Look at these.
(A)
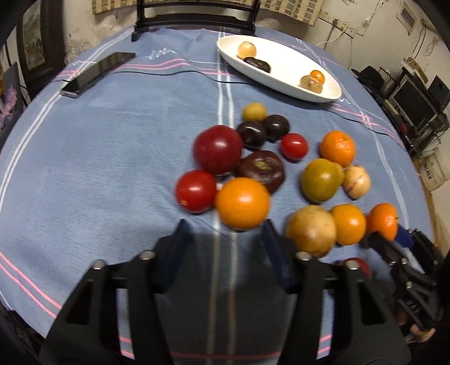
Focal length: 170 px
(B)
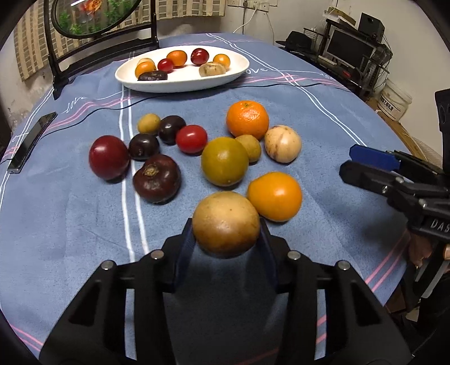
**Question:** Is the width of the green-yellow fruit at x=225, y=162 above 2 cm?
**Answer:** yes

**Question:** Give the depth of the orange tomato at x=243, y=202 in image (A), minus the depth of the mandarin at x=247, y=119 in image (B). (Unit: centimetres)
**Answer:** -5.5

